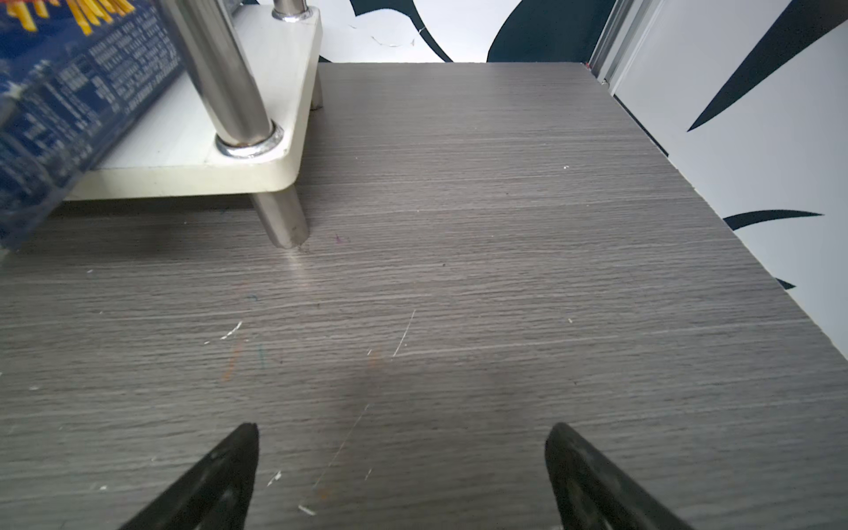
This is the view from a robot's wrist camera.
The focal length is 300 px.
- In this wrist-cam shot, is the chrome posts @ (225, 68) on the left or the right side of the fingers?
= left
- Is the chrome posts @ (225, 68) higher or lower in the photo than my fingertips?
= higher
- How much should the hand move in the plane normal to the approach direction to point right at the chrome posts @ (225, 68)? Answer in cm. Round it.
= 7 left and 10 up
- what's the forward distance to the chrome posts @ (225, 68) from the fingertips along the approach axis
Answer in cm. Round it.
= 7
